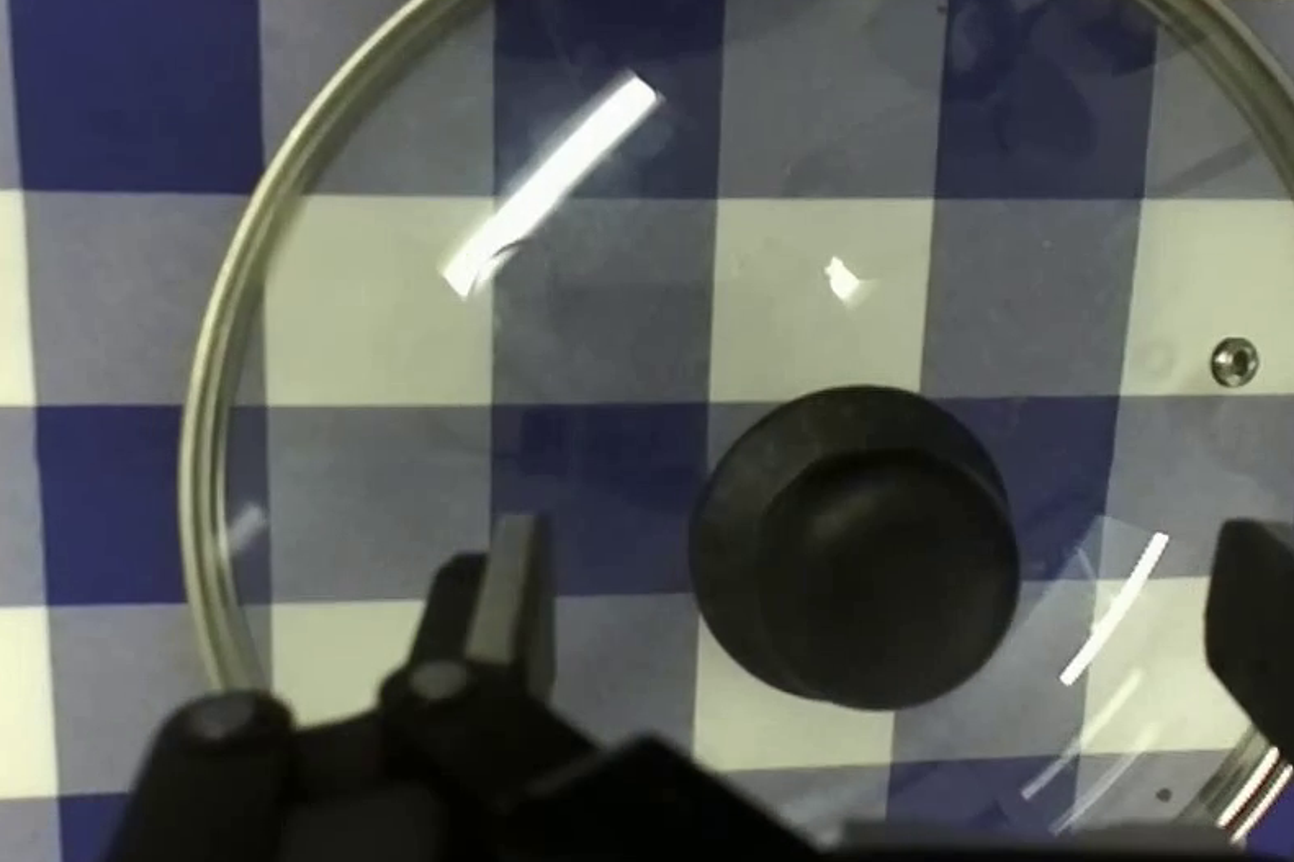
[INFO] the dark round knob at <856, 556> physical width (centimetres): 5.7
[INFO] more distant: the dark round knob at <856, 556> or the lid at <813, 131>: lid
